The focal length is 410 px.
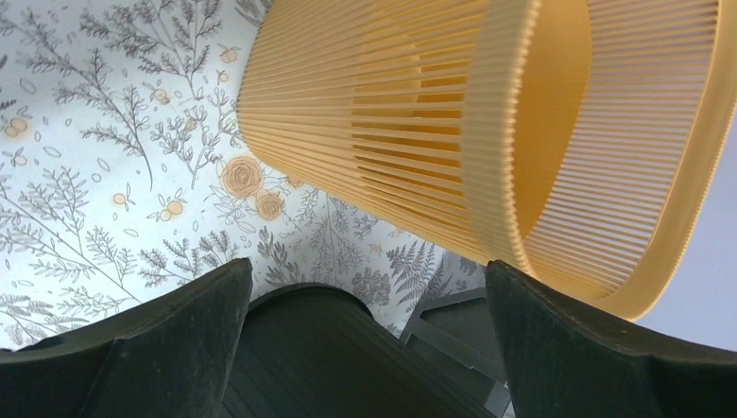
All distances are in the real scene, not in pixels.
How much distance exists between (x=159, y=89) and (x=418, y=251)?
0.360 meters

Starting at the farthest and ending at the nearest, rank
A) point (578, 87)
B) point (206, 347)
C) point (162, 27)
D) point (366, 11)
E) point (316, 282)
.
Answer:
1. point (316, 282)
2. point (578, 87)
3. point (162, 27)
4. point (366, 11)
5. point (206, 347)

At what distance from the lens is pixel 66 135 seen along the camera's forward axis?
0.299 m

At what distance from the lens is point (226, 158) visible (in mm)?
372

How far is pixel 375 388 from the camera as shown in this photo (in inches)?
12.26

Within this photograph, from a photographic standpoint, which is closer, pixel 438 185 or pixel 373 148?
pixel 438 185

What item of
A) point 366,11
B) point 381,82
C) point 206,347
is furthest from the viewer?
point 366,11

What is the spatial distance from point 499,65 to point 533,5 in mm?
18

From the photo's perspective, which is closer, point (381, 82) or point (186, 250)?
point (381, 82)

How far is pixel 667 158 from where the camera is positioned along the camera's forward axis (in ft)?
0.959

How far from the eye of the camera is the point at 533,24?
0.116 meters

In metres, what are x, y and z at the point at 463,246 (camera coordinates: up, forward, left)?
(-0.016, 0.177, -0.042)

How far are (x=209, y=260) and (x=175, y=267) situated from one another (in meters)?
0.030

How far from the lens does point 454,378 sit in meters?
0.496

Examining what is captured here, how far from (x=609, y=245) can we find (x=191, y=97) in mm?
354

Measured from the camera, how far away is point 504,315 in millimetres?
130

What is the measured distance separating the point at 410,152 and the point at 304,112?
111 millimetres

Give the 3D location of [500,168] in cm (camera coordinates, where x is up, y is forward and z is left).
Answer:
(1.2, 12.4, -4.0)

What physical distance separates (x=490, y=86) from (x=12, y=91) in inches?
12.64

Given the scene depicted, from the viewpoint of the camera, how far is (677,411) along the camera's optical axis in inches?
2.23

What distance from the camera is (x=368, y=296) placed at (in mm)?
514

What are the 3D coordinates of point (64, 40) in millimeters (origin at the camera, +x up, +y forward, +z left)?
(119, 289, 214)

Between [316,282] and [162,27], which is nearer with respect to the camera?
[162,27]
